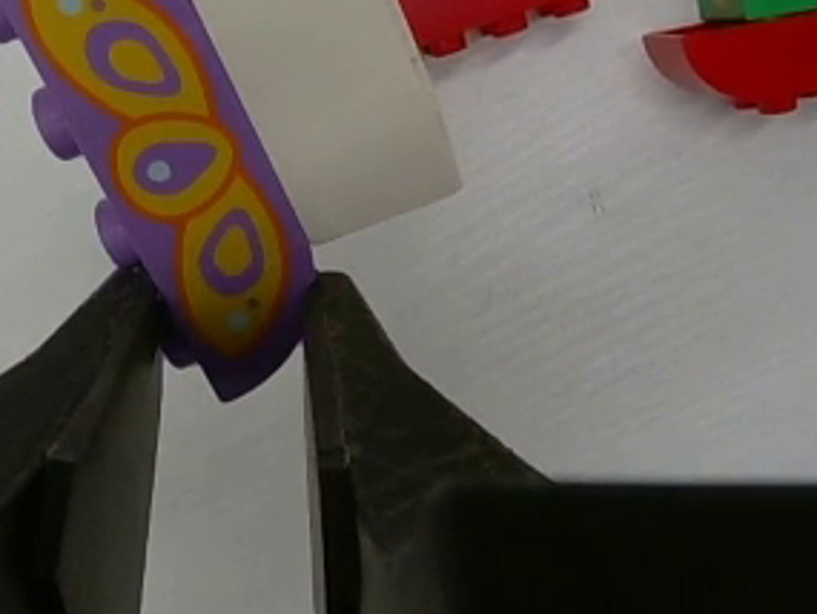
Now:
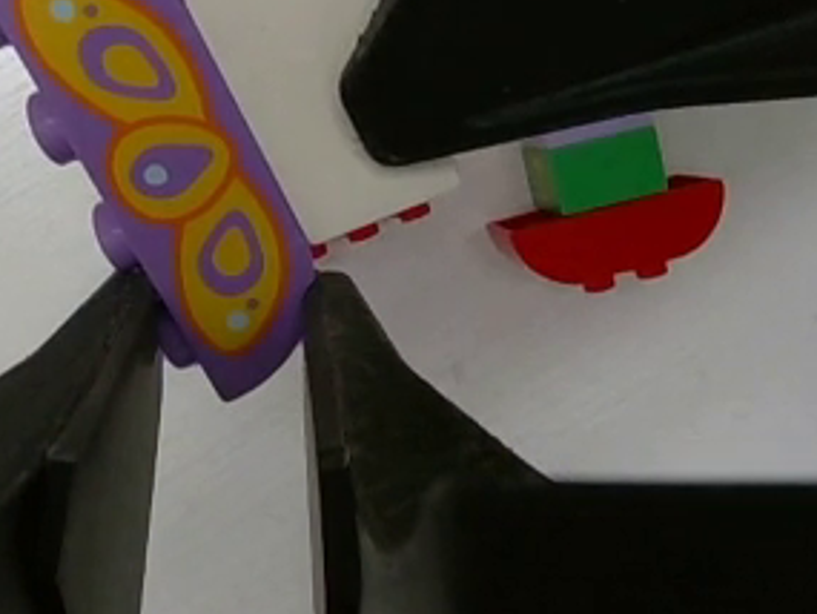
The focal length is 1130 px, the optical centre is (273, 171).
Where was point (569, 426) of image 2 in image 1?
[723, 270]
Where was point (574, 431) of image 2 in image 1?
[729, 276]
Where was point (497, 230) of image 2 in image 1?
[656, 42]
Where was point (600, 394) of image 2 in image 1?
[756, 238]
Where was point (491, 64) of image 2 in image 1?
moved
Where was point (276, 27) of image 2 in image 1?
moved
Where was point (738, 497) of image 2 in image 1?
on the gripper
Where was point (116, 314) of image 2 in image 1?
on the gripper
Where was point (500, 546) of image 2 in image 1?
on the gripper
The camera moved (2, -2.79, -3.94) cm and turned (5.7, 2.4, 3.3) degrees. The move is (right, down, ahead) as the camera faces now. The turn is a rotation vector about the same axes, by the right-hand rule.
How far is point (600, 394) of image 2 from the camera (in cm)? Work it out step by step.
In image 1: (756, 238)
Lens distortion: small
Corrected for the turn = (756, 238) rotated by (-5.7, -2.4, -3.3) degrees = (712, 323)
Parallax in x = 712 − 600 = 112 px
Pixels from centre = 712 − 273 = 439 px
Depth = (focal length × move right − pixels from centre × move ahead) ÷ parallax = (1130 × 2 − 439 × (-3.94)) ÷ 112 = (2260 − (-1729.66)) ÷ 112 = 3989.66 ÷ 112 = 35.6 cm
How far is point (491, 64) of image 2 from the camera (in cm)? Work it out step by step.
In image 1: it moved, so can't triangulate
Estimated depth ≈ 11.2 cm
